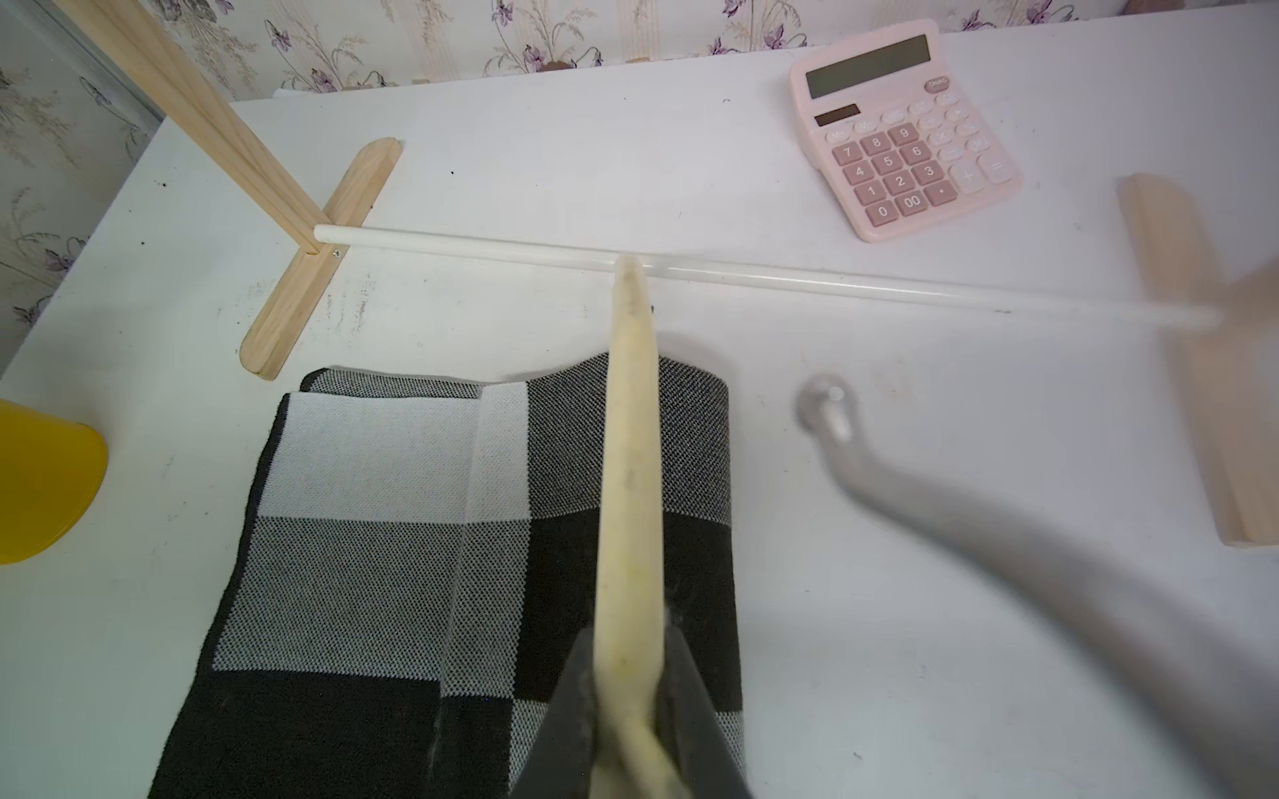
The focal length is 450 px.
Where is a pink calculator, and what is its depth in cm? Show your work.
Pixel: (903, 148)
Endpoints: (843, 41), (945, 219)
Size in the image = √((945 − 843)² + (219 − 41)²) = 205 px
True size ≈ 15.1 cm
Depth = focal length × true size ÷ size in the image = 450 × 15.1 ÷ 205 = 33.1 cm
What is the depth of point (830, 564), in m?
0.233
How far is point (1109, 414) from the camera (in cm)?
24.9
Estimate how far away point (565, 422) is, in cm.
27.4
